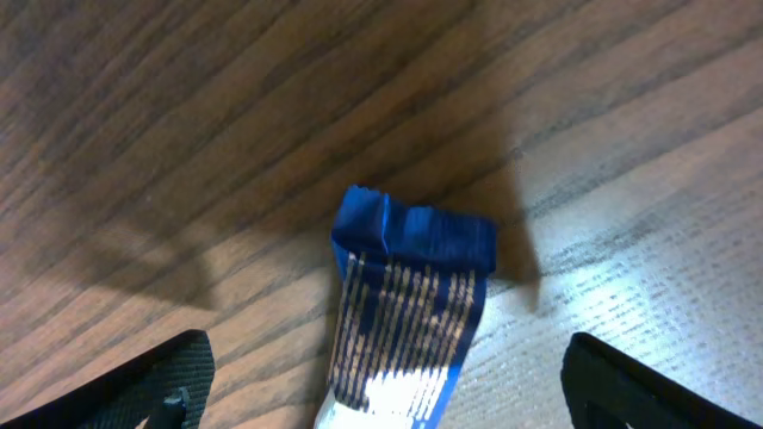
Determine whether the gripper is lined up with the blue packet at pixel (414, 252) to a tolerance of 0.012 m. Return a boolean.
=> false
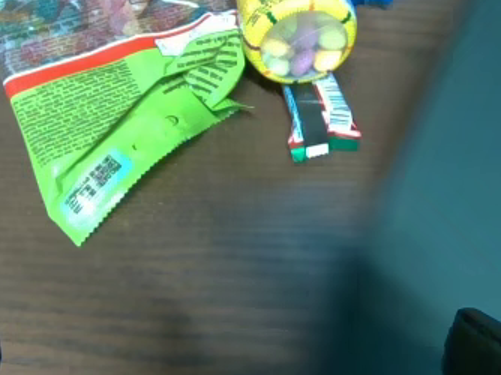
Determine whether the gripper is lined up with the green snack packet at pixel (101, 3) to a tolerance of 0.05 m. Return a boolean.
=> false
